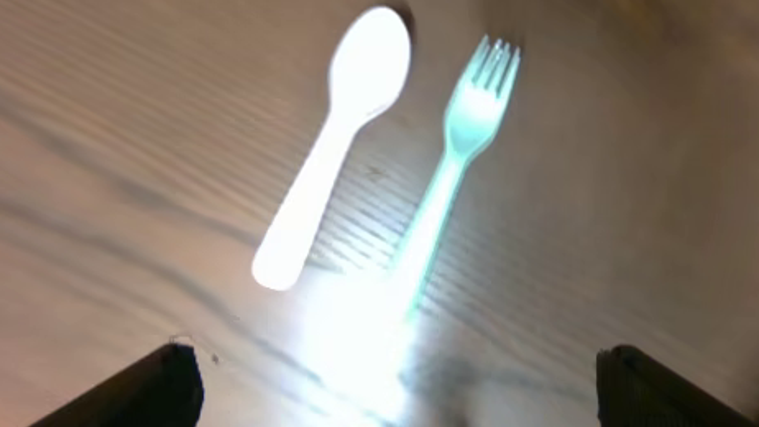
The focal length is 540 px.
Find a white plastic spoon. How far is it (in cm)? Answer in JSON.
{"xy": [373, 53], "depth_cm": 26.4}
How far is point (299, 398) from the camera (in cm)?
31.6
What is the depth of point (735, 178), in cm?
25.3
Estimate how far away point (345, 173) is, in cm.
28.4
